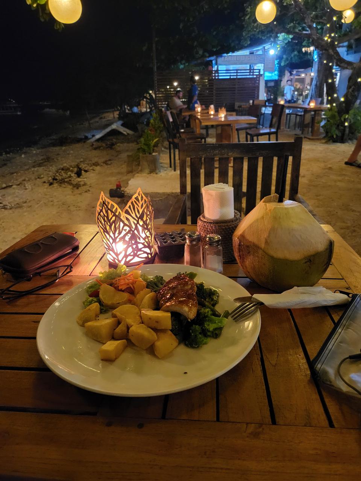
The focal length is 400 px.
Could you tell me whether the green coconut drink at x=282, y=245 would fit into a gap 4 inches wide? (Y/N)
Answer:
N
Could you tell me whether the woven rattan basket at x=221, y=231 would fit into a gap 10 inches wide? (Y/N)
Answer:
Y
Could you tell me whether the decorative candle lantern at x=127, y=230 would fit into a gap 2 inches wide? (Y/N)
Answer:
N
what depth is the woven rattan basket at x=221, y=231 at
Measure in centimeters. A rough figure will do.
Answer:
Its depth is about 77 centimeters.
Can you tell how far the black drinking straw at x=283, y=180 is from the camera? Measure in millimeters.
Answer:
Depth: 634 millimeters.
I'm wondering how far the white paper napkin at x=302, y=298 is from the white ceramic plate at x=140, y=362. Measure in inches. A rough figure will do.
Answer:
Roughly 11 inches in a straight line.
